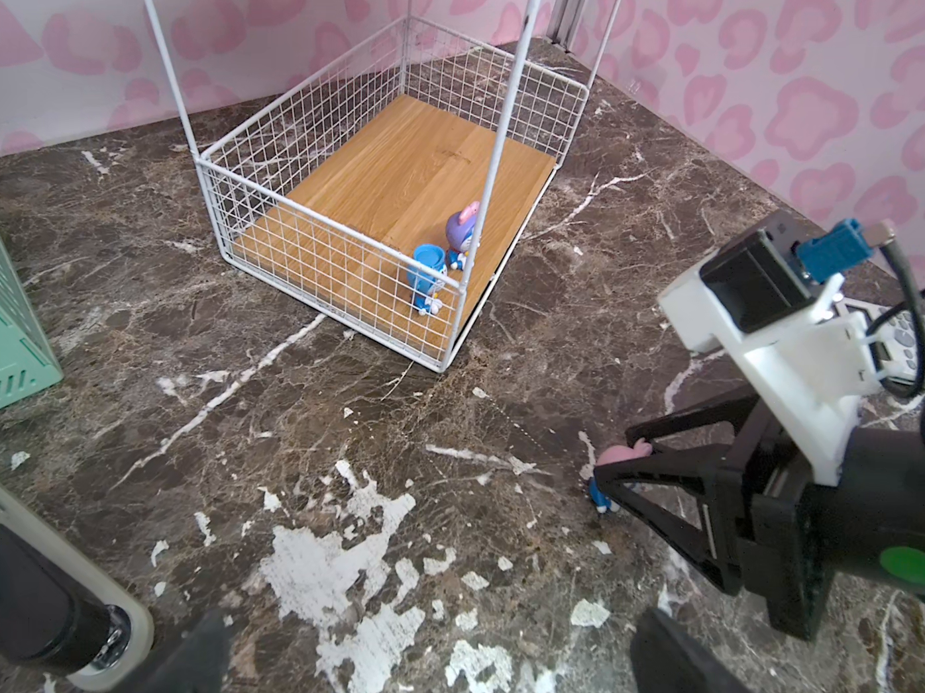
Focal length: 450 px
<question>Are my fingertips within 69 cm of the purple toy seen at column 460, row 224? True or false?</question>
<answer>True.</answer>
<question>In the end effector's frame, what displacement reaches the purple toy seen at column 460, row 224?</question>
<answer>Right 2.6 cm, up 3.3 cm and forward 28.6 cm.</answer>
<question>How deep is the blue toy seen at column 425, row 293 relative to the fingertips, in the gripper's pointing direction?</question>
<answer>About 24.7 cm.</answer>
